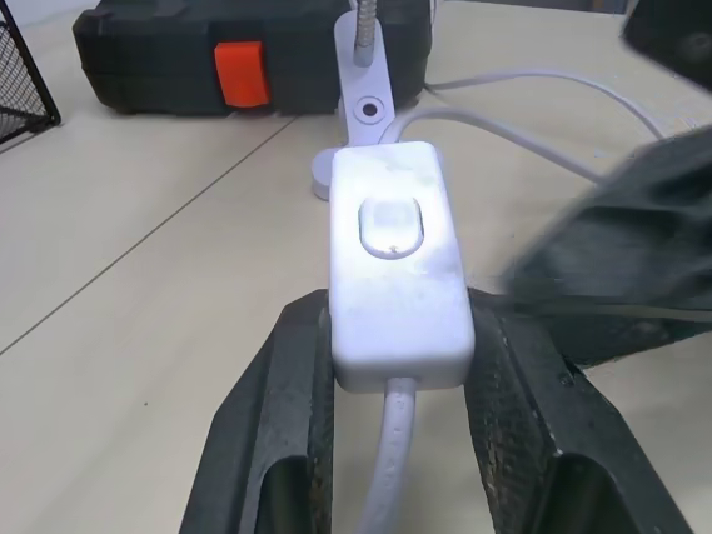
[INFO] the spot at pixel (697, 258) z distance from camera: 2.9 inches.
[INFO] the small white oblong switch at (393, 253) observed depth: 3.4 inches.
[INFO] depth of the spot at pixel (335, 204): 3.9 inches.
